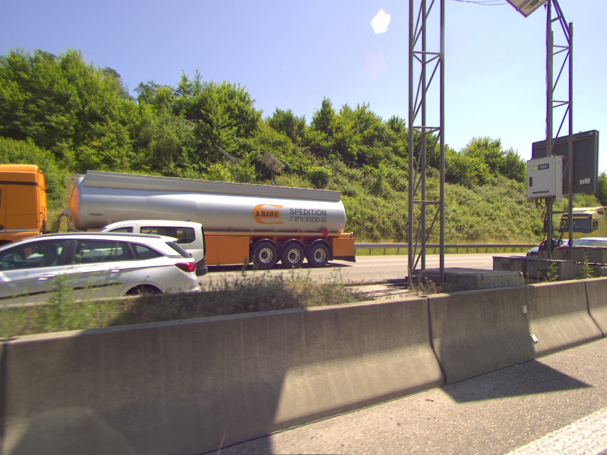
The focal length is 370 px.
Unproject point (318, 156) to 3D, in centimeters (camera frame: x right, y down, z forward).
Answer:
(160, -719, 3947)

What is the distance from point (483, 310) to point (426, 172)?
45617 millimetres

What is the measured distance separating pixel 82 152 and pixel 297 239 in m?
20.6

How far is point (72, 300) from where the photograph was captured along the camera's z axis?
18.8 feet

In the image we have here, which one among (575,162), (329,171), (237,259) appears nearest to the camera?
(237,259)

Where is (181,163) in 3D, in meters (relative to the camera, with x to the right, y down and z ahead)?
(-10.23, -5.17, 31.66)

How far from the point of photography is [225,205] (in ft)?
47.9

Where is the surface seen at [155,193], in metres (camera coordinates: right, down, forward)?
(-5.32, -1.17, 13.51)

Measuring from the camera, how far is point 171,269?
6476mm

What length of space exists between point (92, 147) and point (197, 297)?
29.0 metres

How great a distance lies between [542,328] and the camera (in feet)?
16.1

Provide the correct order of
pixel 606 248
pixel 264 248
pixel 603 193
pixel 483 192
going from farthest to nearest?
pixel 603 193 > pixel 483 192 > pixel 264 248 > pixel 606 248

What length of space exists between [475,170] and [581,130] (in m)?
49.2

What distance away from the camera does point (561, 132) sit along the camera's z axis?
7066mm

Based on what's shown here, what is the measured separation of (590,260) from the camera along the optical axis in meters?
6.96

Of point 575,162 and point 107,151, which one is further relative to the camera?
point 107,151

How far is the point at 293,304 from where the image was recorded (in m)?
3.34

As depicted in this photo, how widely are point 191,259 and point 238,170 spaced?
2742 cm

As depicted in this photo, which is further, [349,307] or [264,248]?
[264,248]

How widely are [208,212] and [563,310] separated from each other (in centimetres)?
1172

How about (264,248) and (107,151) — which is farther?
(107,151)

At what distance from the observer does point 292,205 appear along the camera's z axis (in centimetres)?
1610

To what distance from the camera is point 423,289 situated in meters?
4.21
